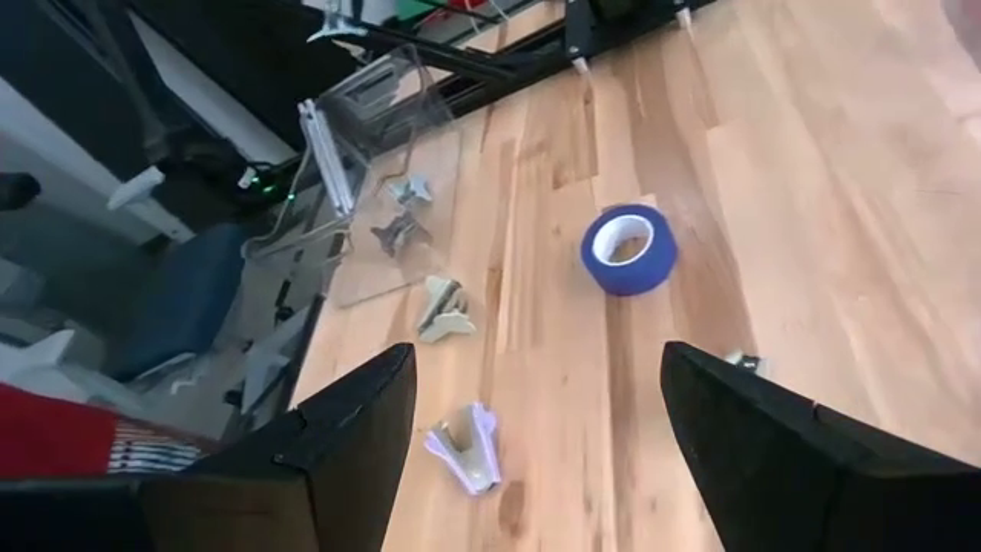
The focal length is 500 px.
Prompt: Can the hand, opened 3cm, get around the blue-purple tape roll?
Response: Nope

